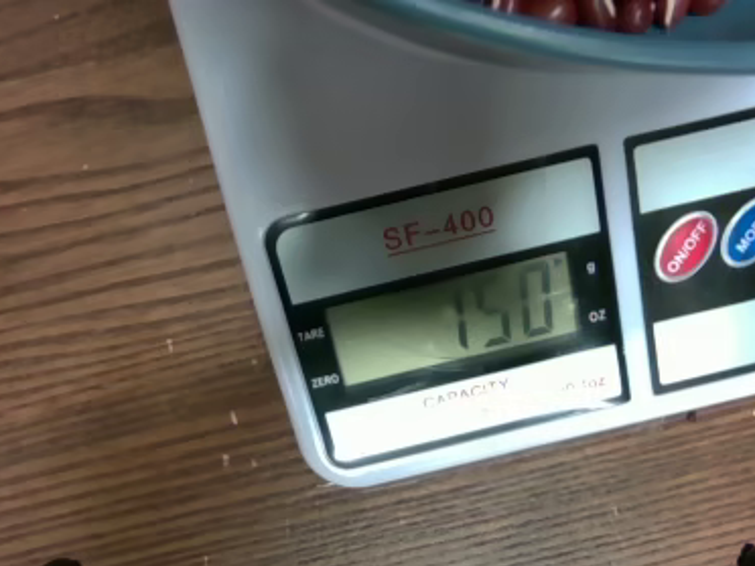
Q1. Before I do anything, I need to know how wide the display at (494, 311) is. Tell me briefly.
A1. Somewhere near 18 mm.

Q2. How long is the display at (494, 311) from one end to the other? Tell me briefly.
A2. Somewhere around 51 mm.

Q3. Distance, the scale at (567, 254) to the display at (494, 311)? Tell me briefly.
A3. Estimated: 19 mm.

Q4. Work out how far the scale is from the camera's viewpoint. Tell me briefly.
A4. 137 mm, roughly.

